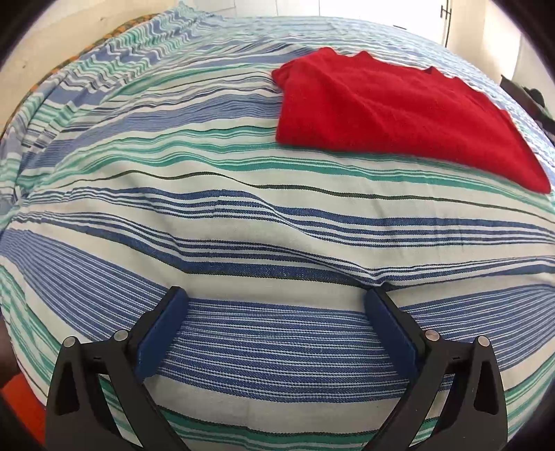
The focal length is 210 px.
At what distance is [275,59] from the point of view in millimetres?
258

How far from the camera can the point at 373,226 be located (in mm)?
98

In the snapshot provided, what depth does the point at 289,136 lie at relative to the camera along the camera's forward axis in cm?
13.2

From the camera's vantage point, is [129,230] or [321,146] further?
[321,146]

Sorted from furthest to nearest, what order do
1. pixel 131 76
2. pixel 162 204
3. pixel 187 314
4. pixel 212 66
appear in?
pixel 131 76
pixel 212 66
pixel 162 204
pixel 187 314

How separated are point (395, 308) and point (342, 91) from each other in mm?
152

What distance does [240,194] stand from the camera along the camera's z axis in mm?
109

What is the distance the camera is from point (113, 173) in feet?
0.46

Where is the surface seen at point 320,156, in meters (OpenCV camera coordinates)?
(0.028, -0.045, 0.124)

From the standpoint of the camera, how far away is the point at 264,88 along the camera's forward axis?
19.2 centimetres

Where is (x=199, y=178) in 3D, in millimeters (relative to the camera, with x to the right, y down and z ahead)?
(-45, -30, 120)

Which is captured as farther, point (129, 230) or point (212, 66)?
point (212, 66)

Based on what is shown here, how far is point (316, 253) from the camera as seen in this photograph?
0.09 meters

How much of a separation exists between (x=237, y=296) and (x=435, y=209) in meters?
0.11

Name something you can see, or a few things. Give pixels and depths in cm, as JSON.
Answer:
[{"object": "red knitted garment", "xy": [388, 107], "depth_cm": 13.0}]

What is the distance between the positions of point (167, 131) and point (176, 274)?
5.74 inches

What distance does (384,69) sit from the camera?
0.21 meters

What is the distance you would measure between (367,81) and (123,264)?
241mm
